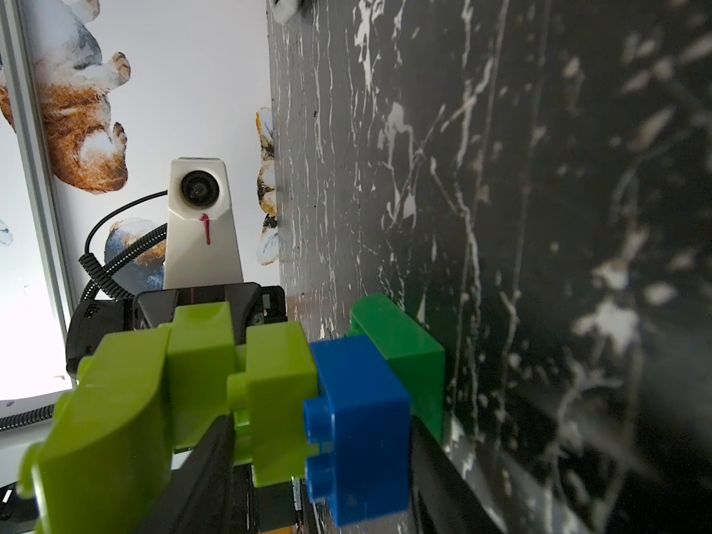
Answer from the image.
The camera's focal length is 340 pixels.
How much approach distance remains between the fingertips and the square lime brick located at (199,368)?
0.007 metres
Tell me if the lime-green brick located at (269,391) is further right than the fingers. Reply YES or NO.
NO
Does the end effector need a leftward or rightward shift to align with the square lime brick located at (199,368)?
left
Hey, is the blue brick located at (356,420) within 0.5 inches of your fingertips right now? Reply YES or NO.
NO
